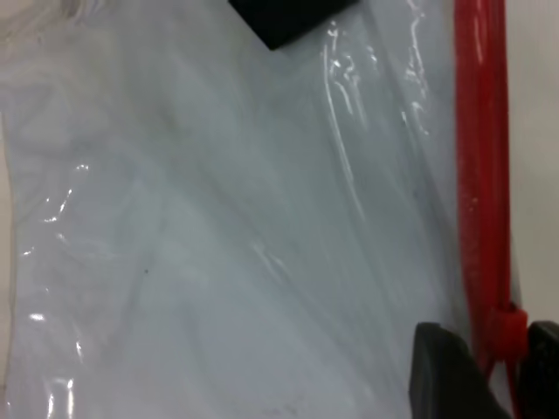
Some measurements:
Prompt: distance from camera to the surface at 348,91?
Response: 26.9 centimetres

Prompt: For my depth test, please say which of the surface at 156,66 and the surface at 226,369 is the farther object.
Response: the surface at 156,66

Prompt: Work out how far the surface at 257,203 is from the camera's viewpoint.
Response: 26.7 centimetres

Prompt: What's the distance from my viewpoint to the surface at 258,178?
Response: 27.1 centimetres

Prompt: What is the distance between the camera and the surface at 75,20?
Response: 31.9 centimetres

